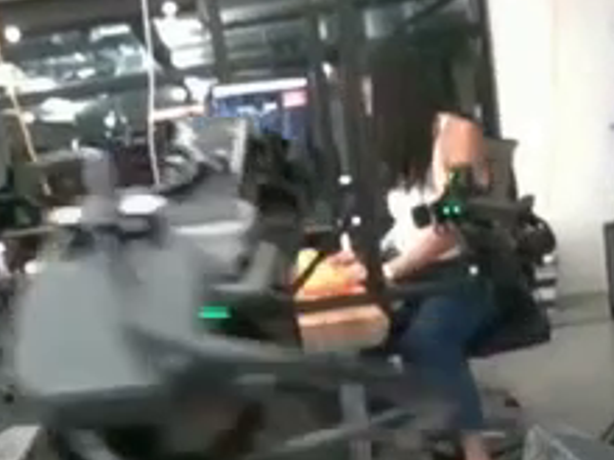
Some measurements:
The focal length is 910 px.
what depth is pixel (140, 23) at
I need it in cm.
About 468.1 centimetres.
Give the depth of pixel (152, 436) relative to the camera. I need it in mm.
About 295 millimetres.
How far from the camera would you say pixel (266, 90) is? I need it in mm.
About 3526 millimetres.
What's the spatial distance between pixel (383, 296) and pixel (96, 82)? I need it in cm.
About 295.0 centimetres.
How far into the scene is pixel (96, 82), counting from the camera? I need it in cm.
About 464.7 centimetres.
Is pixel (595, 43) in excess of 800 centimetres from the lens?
No.
